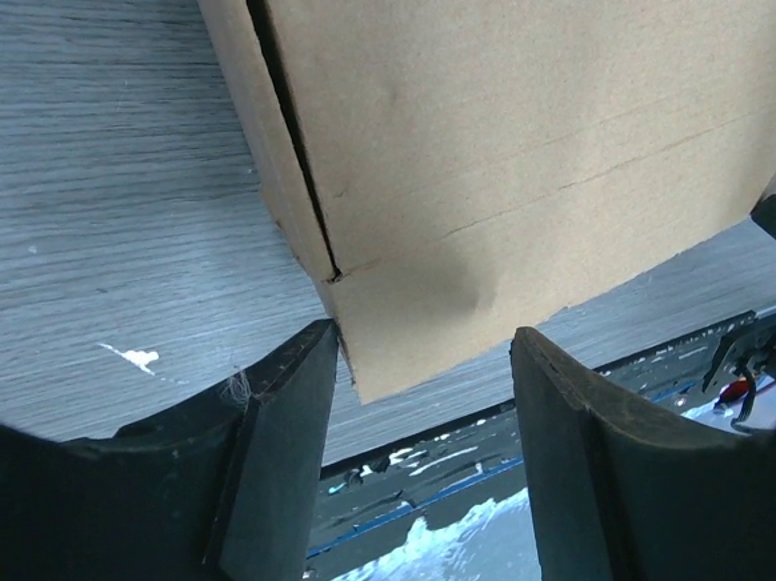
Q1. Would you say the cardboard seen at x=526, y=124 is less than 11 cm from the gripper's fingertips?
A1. yes

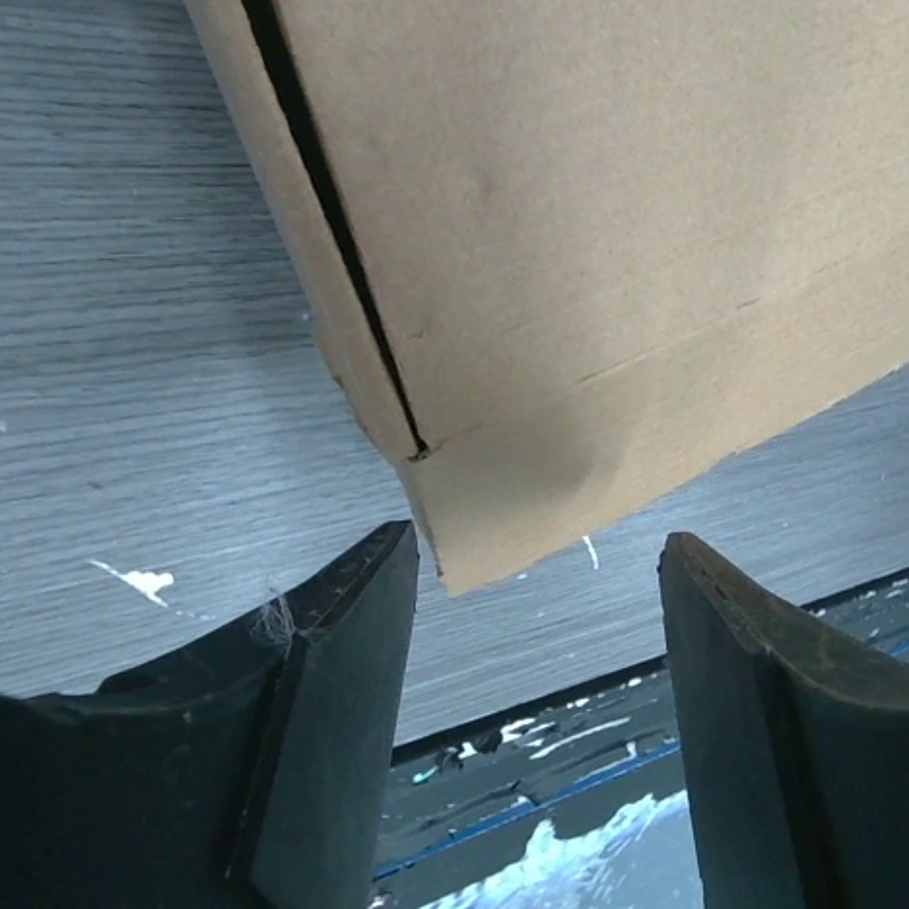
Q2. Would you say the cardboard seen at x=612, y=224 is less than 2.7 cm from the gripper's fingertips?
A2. no

